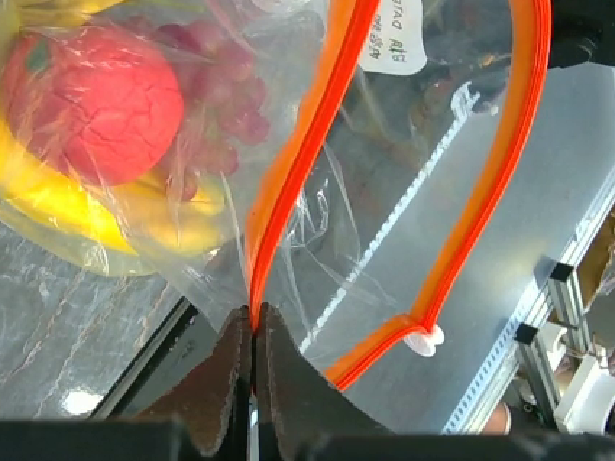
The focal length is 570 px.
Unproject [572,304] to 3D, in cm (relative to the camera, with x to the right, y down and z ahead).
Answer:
(40.4, 11.4, 89.6)

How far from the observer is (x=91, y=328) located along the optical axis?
345mm

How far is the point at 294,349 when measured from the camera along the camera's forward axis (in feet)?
0.373

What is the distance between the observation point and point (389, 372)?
61.5 cm

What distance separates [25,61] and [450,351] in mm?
608

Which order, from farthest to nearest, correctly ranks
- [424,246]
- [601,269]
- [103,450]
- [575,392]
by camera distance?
[601,269]
[575,392]
[424,246]
[103,450]

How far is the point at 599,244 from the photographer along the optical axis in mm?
1289

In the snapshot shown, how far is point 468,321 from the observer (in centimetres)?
71.6

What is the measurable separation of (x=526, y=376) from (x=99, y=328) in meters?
0.756

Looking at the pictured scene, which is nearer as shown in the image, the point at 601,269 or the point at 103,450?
the point at 103,450

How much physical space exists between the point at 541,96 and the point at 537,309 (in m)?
0.324

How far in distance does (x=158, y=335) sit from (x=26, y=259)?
112 millimetres

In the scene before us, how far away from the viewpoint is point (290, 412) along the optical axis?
8.2 centimetres

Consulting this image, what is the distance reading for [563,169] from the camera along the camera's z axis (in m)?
0.802

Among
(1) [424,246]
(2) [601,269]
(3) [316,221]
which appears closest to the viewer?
(3) [316,221]

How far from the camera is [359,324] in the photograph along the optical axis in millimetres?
543

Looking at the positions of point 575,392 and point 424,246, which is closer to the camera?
point 424,246

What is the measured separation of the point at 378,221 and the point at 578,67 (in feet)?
1.322

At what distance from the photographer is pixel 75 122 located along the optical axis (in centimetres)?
21.4

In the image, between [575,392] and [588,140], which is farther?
[575,392]

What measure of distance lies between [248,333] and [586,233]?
36.23 inches

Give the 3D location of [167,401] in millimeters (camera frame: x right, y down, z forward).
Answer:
(-22, 27, 86)

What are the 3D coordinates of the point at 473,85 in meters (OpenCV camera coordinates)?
(0.163, -0.142, 0.577)
